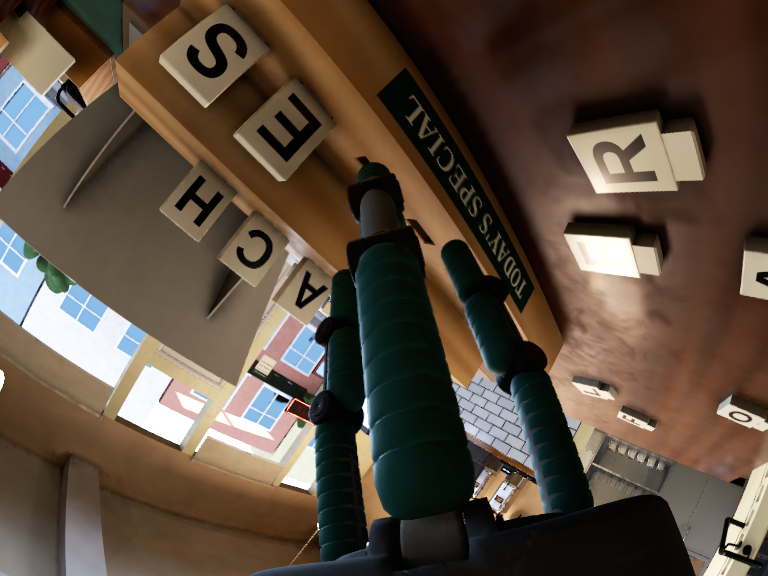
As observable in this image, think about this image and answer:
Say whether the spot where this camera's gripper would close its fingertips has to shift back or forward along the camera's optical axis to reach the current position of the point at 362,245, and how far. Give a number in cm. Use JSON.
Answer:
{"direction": "back", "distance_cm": 8.5}

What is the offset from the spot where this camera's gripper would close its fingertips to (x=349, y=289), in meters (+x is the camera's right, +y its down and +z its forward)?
(-0.023, 0.018, 0.006)

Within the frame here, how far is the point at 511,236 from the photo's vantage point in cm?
24.6

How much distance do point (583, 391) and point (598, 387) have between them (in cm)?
4.4

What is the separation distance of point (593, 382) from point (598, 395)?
0.092 ft

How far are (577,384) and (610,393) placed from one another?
5.0 centimetres

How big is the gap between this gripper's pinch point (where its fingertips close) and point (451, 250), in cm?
3.0

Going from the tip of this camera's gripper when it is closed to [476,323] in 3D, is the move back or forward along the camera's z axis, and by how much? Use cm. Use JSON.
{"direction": "back", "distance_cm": 3.1}

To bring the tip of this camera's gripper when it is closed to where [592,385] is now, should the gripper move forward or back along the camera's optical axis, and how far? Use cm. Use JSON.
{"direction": "forward", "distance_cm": 20.6}

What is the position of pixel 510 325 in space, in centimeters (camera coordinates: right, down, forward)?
(5.2, 1.5, 14.2)

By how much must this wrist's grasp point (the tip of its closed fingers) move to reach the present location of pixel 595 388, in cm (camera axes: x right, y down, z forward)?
(25.1, 13.9, 20.3)

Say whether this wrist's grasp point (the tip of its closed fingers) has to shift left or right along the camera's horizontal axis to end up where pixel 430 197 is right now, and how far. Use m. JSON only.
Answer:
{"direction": "right", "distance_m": 0.020}

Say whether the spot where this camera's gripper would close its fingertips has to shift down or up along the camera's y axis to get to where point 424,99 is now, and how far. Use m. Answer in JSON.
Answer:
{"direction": "up", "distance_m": 0.082}

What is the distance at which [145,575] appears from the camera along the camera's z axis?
2.203 metres

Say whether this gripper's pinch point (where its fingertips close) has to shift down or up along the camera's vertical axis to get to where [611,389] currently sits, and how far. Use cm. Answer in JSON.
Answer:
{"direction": "down", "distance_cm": 13.8}

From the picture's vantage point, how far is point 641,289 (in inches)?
7.86

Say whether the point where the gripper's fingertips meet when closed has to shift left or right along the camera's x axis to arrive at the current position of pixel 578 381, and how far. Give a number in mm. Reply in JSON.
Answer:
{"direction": "right", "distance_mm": 240}

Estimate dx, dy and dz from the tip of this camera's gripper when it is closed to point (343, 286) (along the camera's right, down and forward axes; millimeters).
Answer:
(-26, 17, 7)

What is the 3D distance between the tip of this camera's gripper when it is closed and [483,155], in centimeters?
8.3

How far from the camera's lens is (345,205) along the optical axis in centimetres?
25.1
